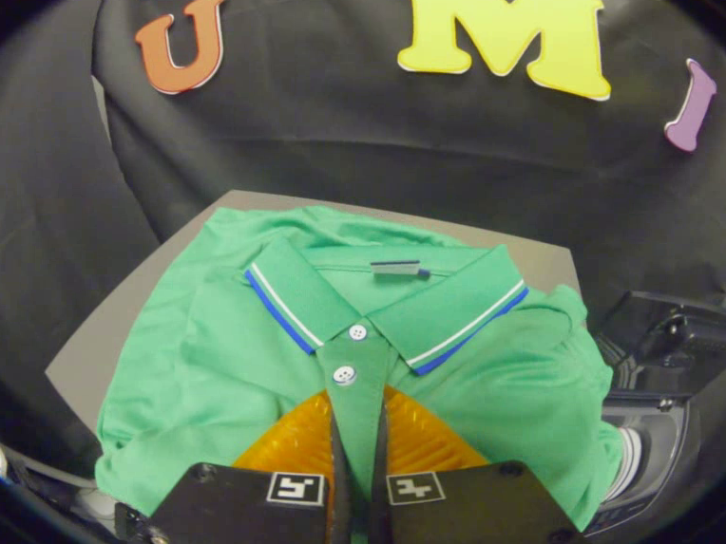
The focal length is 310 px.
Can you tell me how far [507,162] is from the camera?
47.6 cm

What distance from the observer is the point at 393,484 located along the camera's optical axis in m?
0.065

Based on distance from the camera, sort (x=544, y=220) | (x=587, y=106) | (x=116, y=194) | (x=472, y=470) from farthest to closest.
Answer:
(x=116, y=194) > (x=544, y=220) > (x=587, y=106) > (x=472, y=470)

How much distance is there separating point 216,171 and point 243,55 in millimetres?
336

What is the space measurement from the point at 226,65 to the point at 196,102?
0.137 meters

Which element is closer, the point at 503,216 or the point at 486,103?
the point at 486,103

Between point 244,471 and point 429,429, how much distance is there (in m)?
0.072

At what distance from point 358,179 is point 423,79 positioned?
264 millimetres

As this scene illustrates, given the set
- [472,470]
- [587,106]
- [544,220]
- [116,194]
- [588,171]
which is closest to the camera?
[472,470]

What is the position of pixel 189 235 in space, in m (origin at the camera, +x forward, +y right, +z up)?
(0.247, -0.159, 0.038)

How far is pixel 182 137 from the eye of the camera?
1.931 feet

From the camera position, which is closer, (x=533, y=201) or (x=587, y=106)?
(x=587, y=106)

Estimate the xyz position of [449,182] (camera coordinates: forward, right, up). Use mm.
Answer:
(540, 164, 193)

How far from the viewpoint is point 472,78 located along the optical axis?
1.211 feet

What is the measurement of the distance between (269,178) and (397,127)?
314 mm

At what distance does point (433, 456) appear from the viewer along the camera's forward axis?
0.086 meters

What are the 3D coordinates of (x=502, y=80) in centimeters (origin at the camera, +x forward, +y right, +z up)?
(35.6, 22.4, 35.4)

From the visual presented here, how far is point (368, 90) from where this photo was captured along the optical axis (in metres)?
0.434

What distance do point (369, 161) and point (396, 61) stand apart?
23.2 cm

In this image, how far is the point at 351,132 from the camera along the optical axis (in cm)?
50.8

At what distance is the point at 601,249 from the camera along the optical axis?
54.7 centimetres

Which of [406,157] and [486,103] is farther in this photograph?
[406,157]

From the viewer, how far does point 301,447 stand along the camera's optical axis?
0.305ft
